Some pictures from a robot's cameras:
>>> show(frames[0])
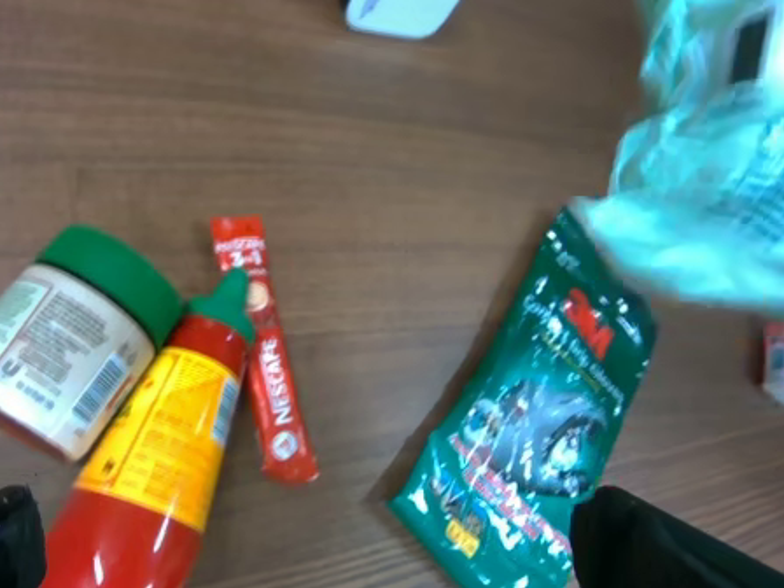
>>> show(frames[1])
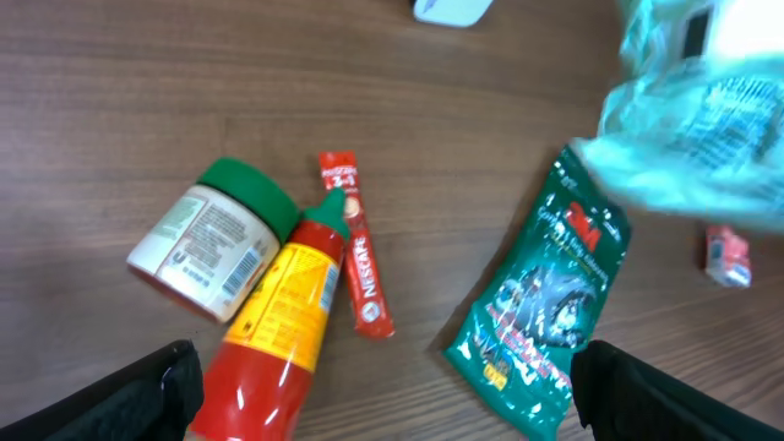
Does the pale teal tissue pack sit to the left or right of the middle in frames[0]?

Right

